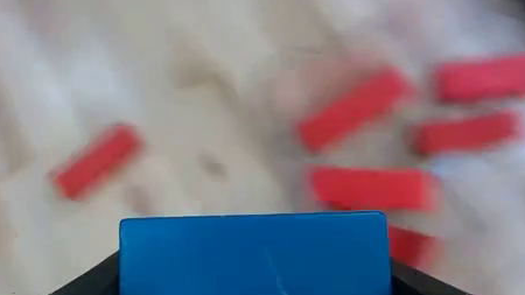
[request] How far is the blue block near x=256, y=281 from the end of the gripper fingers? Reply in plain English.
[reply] Approximately 26 mm.
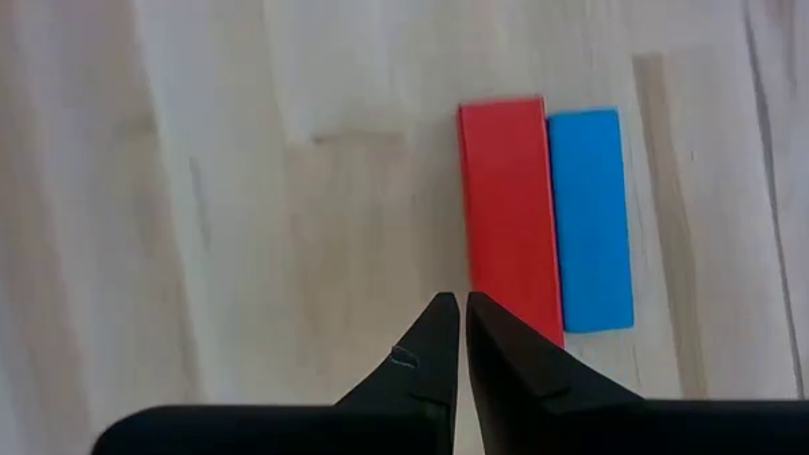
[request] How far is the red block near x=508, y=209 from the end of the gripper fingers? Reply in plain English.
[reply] Approximately 46 mm.
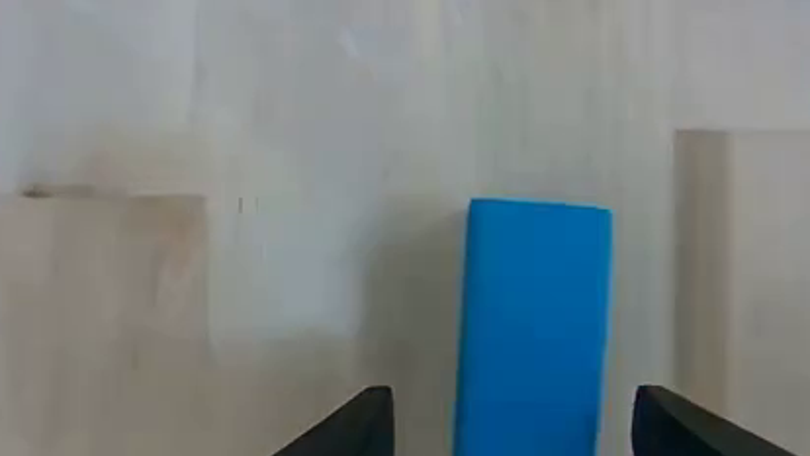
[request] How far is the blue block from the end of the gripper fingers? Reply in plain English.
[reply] Approximately 7 mm.
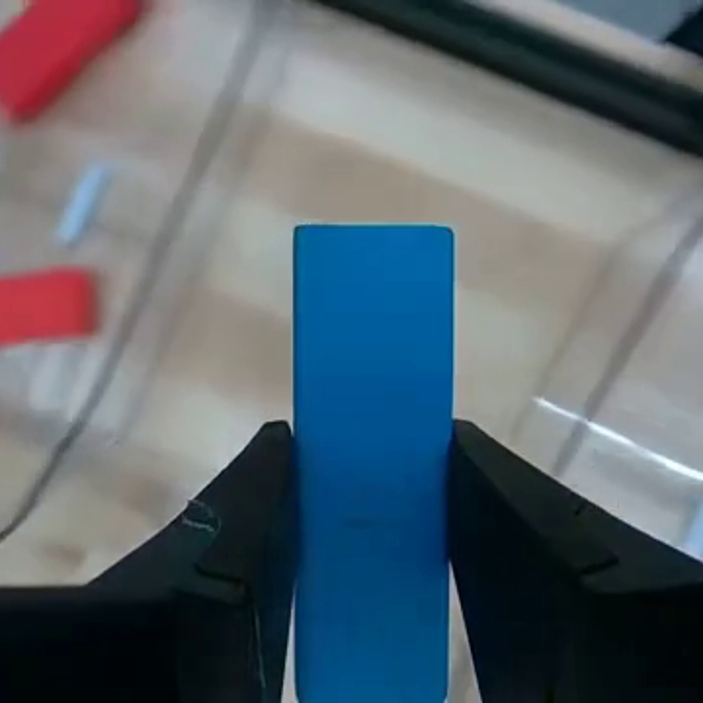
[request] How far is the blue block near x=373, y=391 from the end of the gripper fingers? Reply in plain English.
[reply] Approximately 20 mm.
